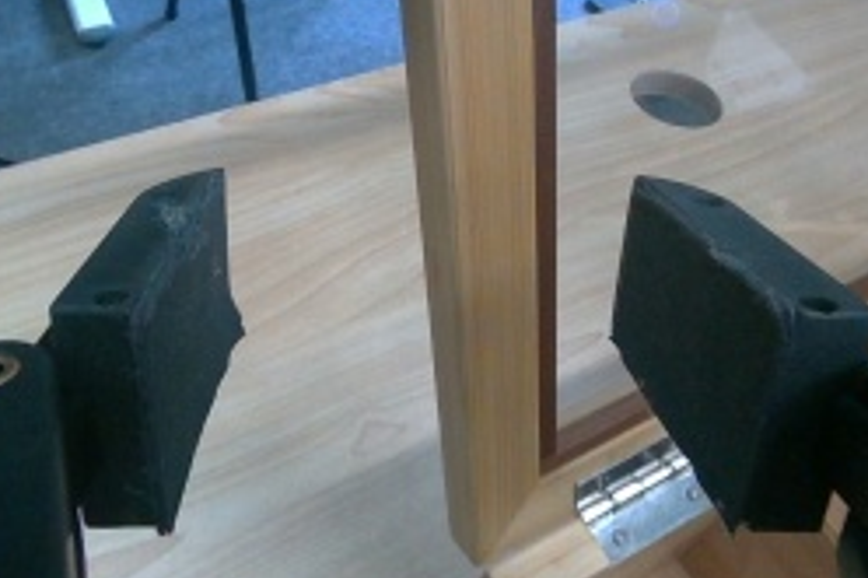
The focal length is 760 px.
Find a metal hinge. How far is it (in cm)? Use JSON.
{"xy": [638, 499], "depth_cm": 18.4}
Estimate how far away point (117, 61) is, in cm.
136.1
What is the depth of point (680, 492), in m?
0.186
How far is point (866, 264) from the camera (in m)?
0.218
